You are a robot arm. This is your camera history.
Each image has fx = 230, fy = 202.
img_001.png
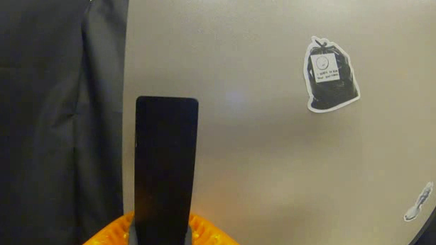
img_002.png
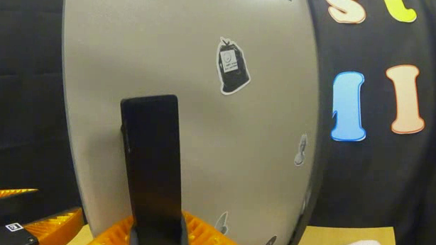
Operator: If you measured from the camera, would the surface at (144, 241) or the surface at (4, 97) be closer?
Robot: The surface at (144, 241).
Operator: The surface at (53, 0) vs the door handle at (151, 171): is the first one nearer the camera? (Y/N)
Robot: N.
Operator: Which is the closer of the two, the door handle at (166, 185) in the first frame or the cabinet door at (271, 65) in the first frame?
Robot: The door handle.
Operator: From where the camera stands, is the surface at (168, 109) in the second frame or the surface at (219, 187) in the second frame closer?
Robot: The surface at (168, 109) in the second frame.
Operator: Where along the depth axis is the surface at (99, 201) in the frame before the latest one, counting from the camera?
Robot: 67.5 centimeters.
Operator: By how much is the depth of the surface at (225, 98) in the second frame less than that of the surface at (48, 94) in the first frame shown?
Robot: 46.2 centimeters.
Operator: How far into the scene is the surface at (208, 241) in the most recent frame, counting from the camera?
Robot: 10.5 centimeters.
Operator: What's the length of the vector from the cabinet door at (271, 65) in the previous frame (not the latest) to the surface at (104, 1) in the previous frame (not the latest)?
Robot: 116.0 centimeters.
